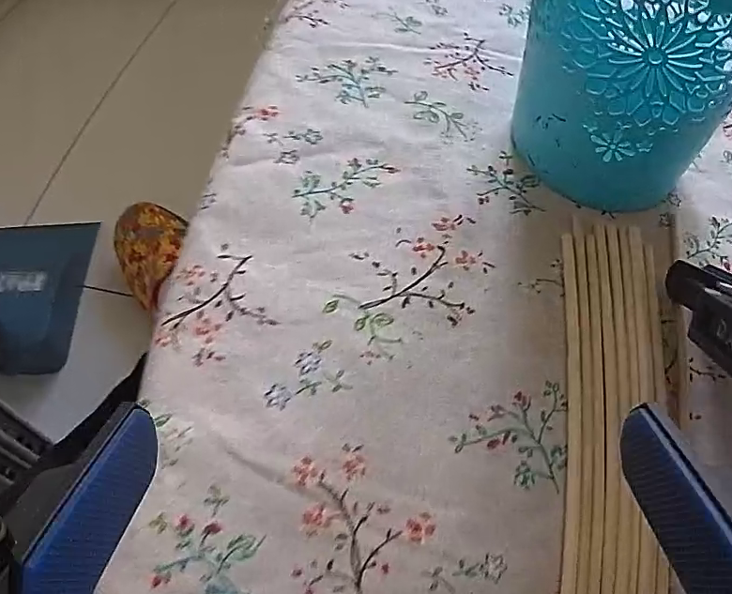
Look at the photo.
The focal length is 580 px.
Find the distance between the patterned slipper and the camera. [inches] Number only.
27.2
How far does the camera sit from the point at (256, 69)? [inches] Number only.
12.6
how much further is the point at (137, 331) than the upright turquoise cut-out basket at (653, 31) from the cam
[inches] Number only.
20.6
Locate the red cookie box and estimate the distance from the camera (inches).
Not in view
Give the pixel coordinates of a blue dustpan.
(24, 294)
Can you tell how far the floral tablecloth at (353, 294) is from the camera? [inches] Number only.
9.6
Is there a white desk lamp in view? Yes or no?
No
